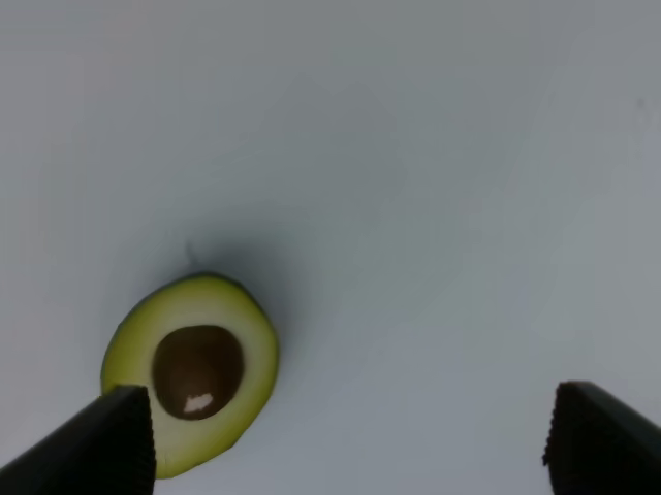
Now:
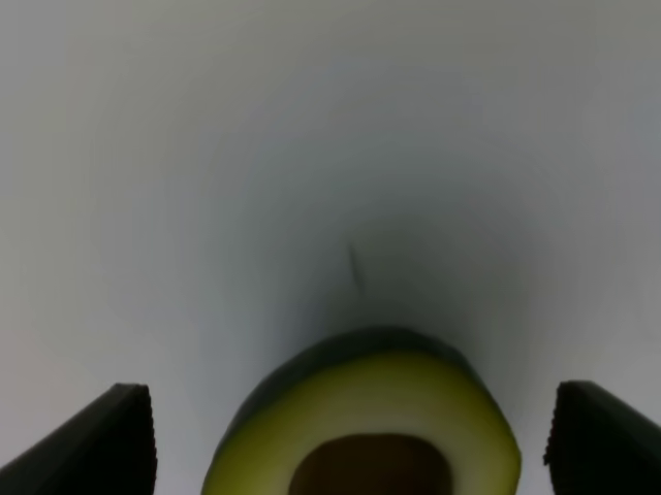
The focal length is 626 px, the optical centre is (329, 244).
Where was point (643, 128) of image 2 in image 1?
[333, 156]
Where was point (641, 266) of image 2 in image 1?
[344, 231]
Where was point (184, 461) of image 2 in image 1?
[87, 385]
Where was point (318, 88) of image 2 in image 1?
[157, 143]
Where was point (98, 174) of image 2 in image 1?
[26, 201]
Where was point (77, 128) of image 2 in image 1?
[13, 174]
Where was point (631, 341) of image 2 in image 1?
[346, 275]
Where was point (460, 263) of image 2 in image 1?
[247, 238]
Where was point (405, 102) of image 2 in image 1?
[206, 149]
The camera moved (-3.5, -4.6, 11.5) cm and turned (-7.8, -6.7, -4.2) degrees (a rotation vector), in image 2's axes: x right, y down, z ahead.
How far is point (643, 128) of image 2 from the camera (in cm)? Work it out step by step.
Match in image 1: (333, 156)
Lens distortion: small
Without the rotation = (333, 156) rotated by (7.8, 6.7, 4.2) degrees = (418, 69)
Parallax in x = 418 − 643 = -225 px
Pixels from centre = 418 − 329 = 89 px
Depth = (focal length × move right − pixels from centre × move ahead) / parallax = (626 × (-3.5) − 89 × 11.5) / (-225) = (-2191 − 1023.5) / (-225) = -3214.5 / (-225) = 14.3 cm
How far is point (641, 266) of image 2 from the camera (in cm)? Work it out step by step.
Match in image 1: (344, 231)
Lens distortion: small
Without the rotation = (344, 231) rotated by (7.8, 6.7, 4.2) degrees = (423, 148)
Parallax in x = 423 − 641 = -218 px
Pixels from centre = 423 − 329 = 94 px
Depth = (focal length × move right − pixels from centre × move ahead) / parallax = (626 × (-3.5) − 94 × 11.5) / (-218) = (-2191 − 1081) / (-218) = -3272 / (-218) = 15.0 cm
